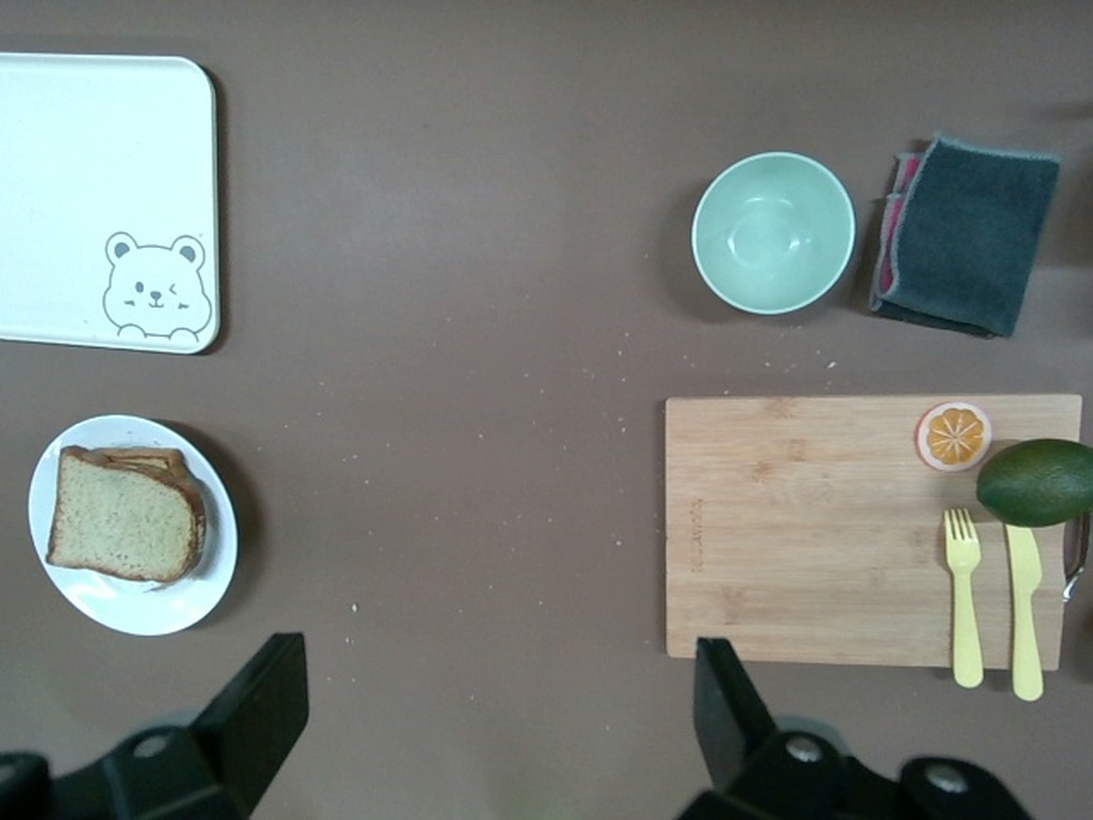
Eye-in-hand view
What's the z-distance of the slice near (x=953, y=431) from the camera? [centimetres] 53.6
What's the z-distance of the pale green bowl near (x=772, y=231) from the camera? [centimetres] 53.5
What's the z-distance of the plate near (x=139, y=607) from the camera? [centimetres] 66.7
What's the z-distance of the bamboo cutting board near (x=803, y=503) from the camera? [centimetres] 56.5
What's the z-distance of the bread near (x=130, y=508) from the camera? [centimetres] 61.0
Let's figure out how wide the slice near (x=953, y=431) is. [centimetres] 5.8
